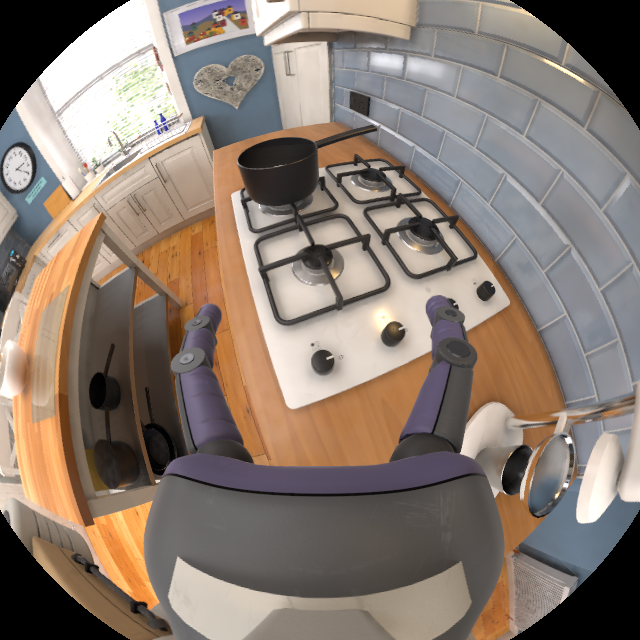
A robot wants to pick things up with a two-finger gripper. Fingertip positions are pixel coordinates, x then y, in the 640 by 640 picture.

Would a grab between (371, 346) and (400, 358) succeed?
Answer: No

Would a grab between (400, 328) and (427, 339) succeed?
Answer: No

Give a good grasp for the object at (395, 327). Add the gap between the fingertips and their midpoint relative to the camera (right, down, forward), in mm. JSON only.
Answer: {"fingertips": [[378, 325], [404, 346]], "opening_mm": 55, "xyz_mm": [116, 26, 349]}

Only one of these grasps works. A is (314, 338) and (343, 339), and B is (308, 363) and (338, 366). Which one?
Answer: B

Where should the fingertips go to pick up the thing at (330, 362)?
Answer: [[305, 364], [340, 364]]

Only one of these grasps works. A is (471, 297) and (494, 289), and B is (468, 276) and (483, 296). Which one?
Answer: A

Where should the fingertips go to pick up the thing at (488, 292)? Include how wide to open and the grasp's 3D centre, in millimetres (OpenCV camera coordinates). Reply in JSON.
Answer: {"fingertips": [[475, 283], [491, 303]], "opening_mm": 54, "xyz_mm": [338, -55, 375]}

